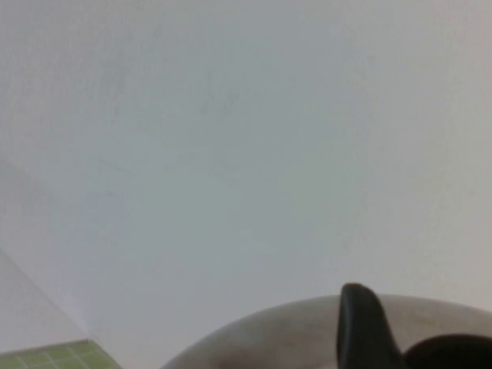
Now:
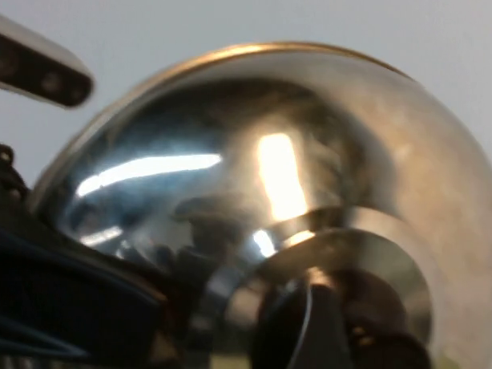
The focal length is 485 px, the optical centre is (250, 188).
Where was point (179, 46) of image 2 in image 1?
[245, 45]
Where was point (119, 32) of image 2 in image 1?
[193, 11]
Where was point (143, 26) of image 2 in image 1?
[219, 15]
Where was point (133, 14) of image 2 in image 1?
[213, 0]
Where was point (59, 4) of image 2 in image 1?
out of view
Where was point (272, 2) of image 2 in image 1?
[351, 38]
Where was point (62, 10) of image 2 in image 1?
out of view
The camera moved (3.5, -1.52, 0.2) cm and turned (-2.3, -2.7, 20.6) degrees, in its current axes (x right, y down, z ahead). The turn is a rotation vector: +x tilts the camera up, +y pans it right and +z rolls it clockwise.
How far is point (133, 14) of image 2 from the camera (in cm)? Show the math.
Match in image 1: (213, 0)
Lens distortion: small
Corrected for the turn = (213, 0) rotated by (2.3, 2.7, -20.6) degrees = (167, 0)
Shift in x = 167 - 133 = 34 px
Pixels from centre = 167 - 250 = -83 px
Depth = (focal length * move right - pixels from centre * move ahead) / shift = (485 * 3.5 - (-83) * 0.2) / 34 = (1697.5 - (-16.6)) / 34 = 1714.1 / 34 = 50.4 cm
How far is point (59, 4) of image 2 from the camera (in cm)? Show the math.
Match in image 1: out of view, so can't triangulate
Estimated depth ≈ 54.8 cm
